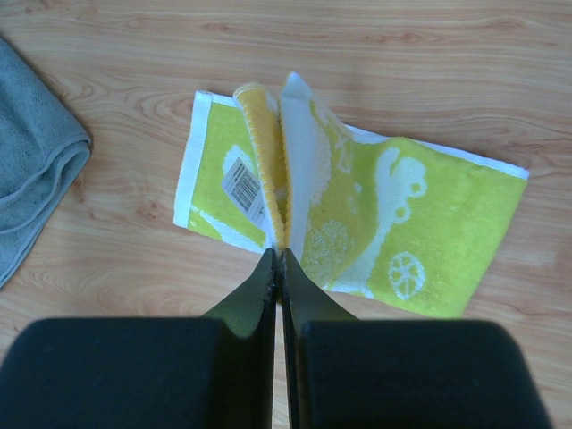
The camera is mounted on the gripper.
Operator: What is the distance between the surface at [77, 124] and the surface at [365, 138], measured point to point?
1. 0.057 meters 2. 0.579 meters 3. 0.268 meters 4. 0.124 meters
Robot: 3. 0.268 meters
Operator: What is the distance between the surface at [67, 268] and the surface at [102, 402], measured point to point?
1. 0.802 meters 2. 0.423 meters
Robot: 2. 0.423 meters
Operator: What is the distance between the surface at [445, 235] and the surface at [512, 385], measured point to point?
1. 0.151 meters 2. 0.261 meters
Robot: 2. 0.261 meters
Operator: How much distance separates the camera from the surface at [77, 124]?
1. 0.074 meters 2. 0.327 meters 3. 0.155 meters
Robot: 2. 0.327 meters
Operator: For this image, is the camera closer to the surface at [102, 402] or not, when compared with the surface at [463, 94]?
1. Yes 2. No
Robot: 1. Yes
